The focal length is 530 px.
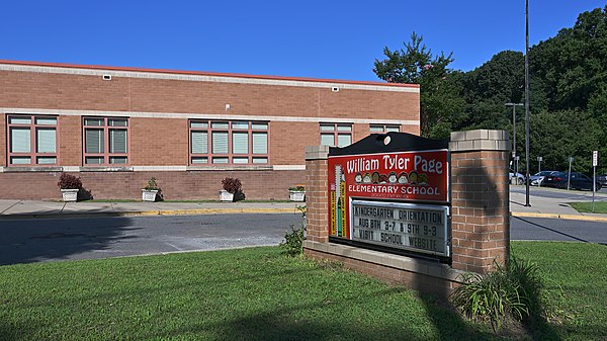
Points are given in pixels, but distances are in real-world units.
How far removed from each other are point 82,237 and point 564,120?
61.6 m

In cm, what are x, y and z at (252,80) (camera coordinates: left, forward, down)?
(247, 2559, -436)

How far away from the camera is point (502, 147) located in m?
5.47

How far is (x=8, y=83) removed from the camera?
2170 centimetres

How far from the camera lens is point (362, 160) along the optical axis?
7.22 meters

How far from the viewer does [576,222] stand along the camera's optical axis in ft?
62.4

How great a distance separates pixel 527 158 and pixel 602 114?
4467 centimetres

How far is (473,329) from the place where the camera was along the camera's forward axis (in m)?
4.94

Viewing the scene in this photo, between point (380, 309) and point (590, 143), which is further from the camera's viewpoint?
point (590, 143)

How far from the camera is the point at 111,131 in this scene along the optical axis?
2344 centimetres

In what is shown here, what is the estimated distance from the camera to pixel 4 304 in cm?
561

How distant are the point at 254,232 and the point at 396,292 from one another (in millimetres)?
8034

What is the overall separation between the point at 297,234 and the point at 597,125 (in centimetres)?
6098

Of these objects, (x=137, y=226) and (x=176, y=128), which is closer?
(x=137, y=226)

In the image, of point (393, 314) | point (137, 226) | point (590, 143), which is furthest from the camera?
point (590, 143)

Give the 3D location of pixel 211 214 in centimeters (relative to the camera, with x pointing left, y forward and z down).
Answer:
(342, 1973, 162)

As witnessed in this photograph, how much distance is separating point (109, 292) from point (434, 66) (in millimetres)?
41136

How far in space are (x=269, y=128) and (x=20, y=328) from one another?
853 inches

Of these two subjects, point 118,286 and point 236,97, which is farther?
point 236,97

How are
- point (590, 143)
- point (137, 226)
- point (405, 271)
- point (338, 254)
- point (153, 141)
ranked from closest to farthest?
point (405, 271)
point (338, 254)
point (137, 226)
point (153, 141)
point (590, 143)

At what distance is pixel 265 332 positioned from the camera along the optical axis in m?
4.72

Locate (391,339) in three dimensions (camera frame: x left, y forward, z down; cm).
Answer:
(-75, 456, 146)

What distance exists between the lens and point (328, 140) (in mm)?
27281
